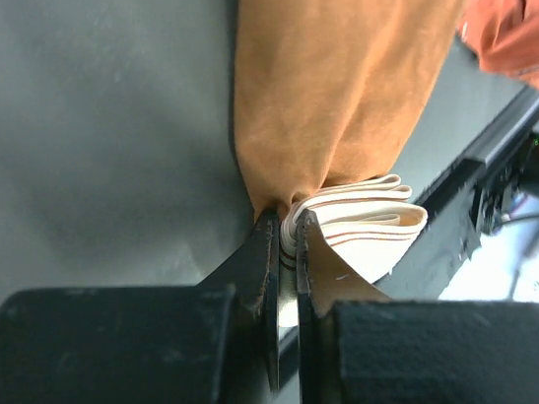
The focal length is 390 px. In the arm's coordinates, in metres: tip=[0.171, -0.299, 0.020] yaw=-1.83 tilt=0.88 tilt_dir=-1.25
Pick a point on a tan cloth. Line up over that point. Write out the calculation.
Tan cloth: at (348, 19)
Where the gripper would land: (268, 208)
Error right in the picture ≈ 0.016 m
Error up in the picture ≈ 0.073 m
Picture right, in the arm's axes = (cos(yaw), sin(yaw)) = (cos(-1.83), sin(-1.83)) = (-0.256, -0.967)
Picture up, in the arm's axes = (-sin(yaw), cos(yaw)) = (0.967, -0.256)
Move = error right × picture right + error up × picture up = 0.016 × (-0.256, -0.967) + 0.073 × (0.967, -0.256) = (0.066, -0.034) m
Goal = tip + move = (0.171, -0.299) + (0.066, -0.034) = (0.237, -0.333) m
Length of the move = √(0.066² + (-0.034)²) = 0.074 m
Already lined up (within 0.02 m)? 0.074 ≥ 0.02, so no
